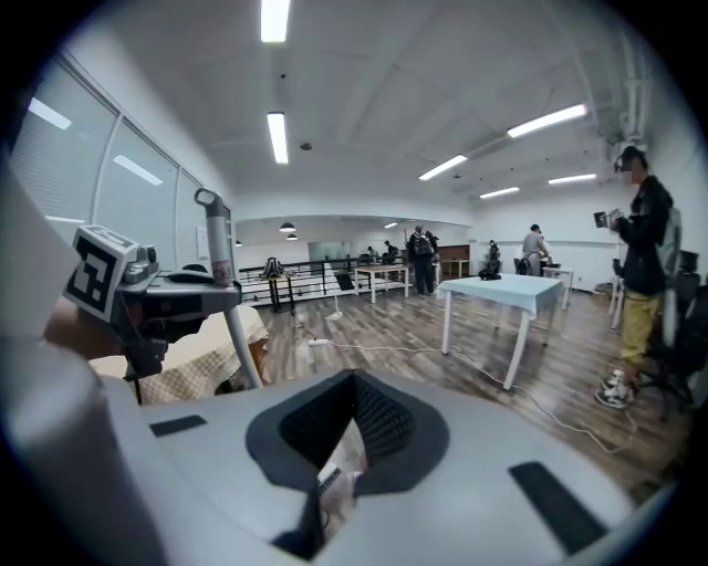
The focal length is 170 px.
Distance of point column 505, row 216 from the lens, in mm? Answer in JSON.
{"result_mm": 4028}
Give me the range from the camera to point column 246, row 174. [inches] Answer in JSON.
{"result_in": 117.1}
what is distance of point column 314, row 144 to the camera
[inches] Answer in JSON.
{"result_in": 112.7}
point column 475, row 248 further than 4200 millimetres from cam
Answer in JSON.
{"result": true}
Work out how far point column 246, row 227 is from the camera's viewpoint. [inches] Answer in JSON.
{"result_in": 159.0}
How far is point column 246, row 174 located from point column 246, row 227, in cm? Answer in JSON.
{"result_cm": 150.5}
